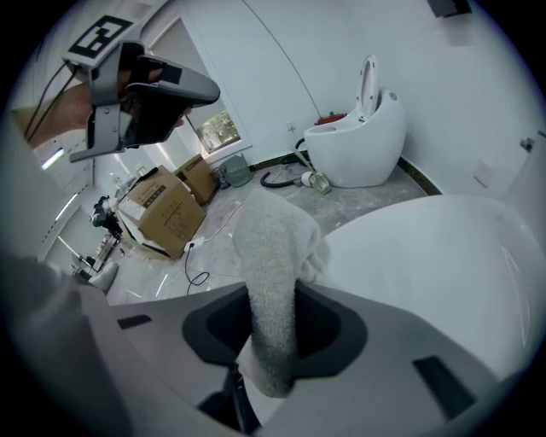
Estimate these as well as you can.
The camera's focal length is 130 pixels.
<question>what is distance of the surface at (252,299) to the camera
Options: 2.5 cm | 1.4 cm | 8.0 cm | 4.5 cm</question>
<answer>8.0 cm</answer>
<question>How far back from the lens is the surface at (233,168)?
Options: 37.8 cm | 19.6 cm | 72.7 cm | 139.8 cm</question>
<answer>139.8 cm</answer>
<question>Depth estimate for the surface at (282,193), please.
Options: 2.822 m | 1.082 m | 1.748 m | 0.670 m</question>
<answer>1.082 m</answer>
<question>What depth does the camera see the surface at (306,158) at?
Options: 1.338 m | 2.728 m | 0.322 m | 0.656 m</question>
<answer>1.338 m</answer>
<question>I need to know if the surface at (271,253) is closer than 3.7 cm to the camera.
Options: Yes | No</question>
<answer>No</answer>
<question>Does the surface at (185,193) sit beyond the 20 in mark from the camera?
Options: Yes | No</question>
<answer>Yes</answer>
